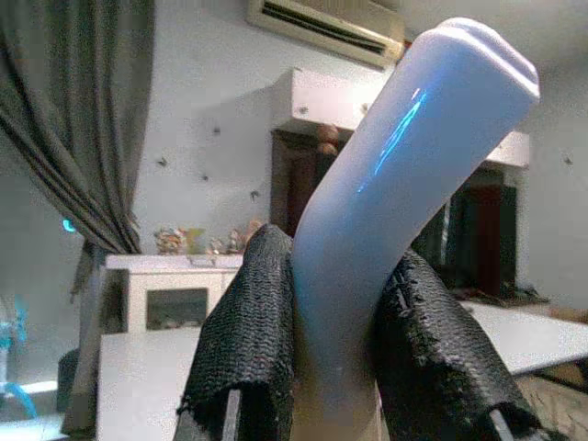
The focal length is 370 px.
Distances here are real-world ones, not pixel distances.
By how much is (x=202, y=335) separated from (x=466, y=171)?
0.185 feet

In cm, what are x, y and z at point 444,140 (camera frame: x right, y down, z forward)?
(2.7, -1.4, 6.7)

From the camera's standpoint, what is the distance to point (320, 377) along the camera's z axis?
0.078m

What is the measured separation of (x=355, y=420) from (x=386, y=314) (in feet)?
0.099

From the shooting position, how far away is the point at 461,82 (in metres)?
0.065

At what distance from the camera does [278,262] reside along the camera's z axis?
75 mm

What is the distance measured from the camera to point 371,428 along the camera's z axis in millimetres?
85

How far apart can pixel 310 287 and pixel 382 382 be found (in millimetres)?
22

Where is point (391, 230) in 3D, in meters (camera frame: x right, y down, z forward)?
(0.018, 0.002, 0.070)

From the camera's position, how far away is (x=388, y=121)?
0.227 feet

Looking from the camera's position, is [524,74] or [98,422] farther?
[98,422]

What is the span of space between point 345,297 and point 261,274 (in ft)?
0.056

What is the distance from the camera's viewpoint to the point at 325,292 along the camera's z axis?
0.072 metres

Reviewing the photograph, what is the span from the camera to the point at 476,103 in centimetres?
6.6

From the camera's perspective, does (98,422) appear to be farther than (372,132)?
Yes

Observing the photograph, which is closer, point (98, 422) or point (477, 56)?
point (477, 56)

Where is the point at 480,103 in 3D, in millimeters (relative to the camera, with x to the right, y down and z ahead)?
(33, -20, 66)

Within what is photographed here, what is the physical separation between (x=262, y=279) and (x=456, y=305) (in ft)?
0.114

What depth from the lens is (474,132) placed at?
0.067m

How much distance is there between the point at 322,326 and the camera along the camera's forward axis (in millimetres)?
74

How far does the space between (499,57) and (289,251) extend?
0.176 ft
